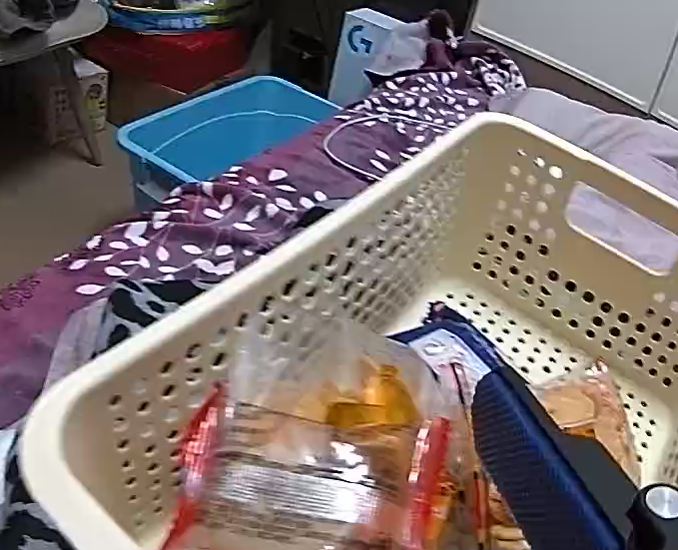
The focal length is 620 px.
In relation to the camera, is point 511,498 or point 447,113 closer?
point 511,498

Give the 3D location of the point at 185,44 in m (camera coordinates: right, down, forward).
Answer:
(-0.375, -0.577, 1.424)

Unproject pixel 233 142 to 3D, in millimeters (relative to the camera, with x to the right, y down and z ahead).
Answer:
(-233, -295, 1330)

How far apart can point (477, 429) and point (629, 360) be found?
254 millimetres

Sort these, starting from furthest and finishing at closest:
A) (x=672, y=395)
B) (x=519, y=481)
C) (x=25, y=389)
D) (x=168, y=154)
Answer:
(x=168, y=154)
(x=25, y=389)
(x=672, y=395)
(x=519, y=481)

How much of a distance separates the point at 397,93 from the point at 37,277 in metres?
0.774

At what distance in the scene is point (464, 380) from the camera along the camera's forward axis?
0.903 ft

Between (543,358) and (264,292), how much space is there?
0.657 feet

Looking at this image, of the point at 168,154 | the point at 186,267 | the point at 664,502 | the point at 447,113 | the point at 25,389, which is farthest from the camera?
the point at 168,154

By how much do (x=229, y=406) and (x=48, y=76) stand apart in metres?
1.544

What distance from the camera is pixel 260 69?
1661mm

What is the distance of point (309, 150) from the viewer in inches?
34.79

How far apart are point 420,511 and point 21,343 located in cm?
45.7

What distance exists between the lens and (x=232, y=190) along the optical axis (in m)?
0.756

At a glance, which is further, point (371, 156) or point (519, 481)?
point (371, 156)

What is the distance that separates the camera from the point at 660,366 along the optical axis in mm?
316

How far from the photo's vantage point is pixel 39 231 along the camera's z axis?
128.9cm

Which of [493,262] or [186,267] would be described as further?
[186,267]

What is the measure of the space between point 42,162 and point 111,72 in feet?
1.052

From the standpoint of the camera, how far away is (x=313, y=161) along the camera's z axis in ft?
2.795

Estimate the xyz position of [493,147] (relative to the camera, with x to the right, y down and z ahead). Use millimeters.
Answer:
(85, -66, 318)

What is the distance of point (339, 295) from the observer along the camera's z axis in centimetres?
24.5

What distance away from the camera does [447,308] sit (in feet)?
1.075
